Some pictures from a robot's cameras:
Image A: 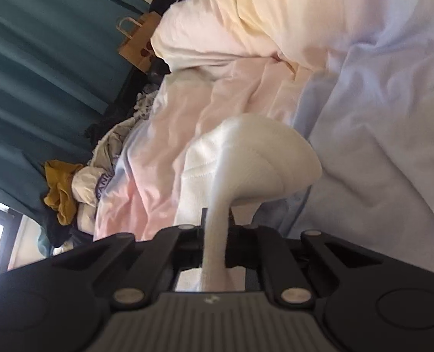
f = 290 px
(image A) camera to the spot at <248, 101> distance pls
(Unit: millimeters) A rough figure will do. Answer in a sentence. Its depth is about 339 mm.
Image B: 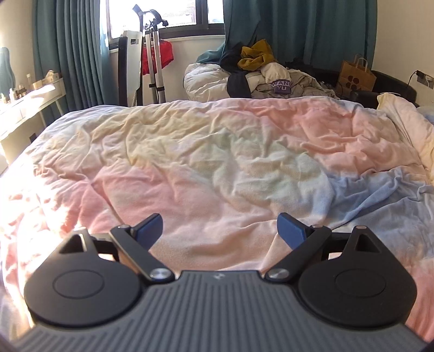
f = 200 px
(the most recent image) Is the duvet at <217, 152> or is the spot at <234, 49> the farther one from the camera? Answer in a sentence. My answer is the spot at <234, 49>.
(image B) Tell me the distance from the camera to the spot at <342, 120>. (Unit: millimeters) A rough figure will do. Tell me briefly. 487 mm.
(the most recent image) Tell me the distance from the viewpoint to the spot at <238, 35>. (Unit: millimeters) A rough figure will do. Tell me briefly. 1210 mm from the camera.
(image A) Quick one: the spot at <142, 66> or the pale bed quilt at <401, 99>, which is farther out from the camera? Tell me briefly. The spot at <142, 66>, by depth.
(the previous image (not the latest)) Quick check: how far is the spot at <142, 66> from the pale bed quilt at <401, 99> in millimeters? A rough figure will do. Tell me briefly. Looks like 1432 mm.
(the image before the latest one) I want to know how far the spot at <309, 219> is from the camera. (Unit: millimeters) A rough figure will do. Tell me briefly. About 208 mm.
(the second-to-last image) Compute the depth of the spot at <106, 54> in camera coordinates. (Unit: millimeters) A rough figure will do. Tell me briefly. Close to 1487 mm.
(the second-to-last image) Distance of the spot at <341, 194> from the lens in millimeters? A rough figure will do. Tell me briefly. 193 mm or so.
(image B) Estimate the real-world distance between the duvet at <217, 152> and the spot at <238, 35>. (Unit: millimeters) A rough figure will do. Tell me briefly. Roughly 1224 mm in a straight line.
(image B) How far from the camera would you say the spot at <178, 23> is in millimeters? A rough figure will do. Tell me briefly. 1368 mm.
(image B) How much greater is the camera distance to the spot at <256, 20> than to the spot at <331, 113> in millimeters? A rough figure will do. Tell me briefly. By about 666 mm.
